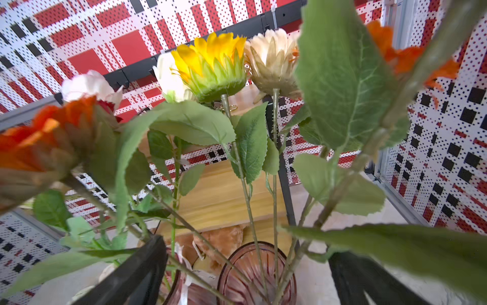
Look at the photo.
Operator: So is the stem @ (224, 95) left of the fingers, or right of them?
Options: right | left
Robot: left
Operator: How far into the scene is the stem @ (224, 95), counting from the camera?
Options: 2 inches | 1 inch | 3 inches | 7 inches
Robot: 7 inches
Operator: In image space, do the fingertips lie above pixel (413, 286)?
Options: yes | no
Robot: yes
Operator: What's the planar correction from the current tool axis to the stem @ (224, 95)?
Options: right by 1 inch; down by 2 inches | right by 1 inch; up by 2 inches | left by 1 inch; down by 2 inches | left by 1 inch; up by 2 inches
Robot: left by 1 inch; up by 2 inches
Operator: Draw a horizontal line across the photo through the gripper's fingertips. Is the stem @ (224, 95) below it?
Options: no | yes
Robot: no
